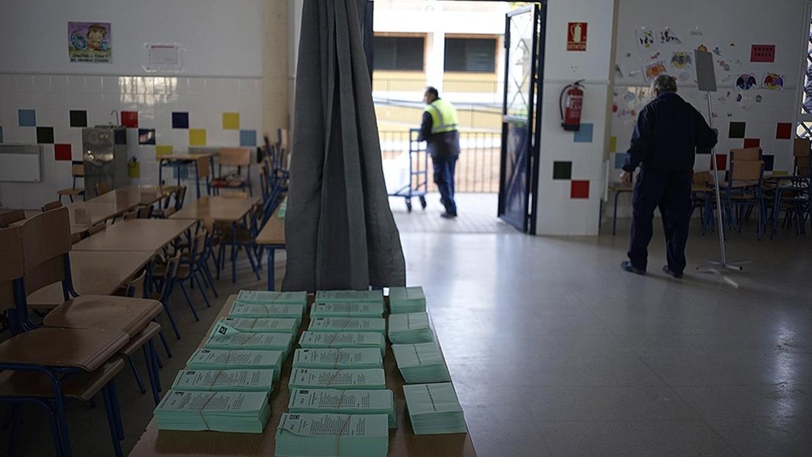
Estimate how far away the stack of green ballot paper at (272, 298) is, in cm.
311.1
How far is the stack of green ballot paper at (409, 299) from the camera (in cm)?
310.9
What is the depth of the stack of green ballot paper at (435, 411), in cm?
218.0
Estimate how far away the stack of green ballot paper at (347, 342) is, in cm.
266.6
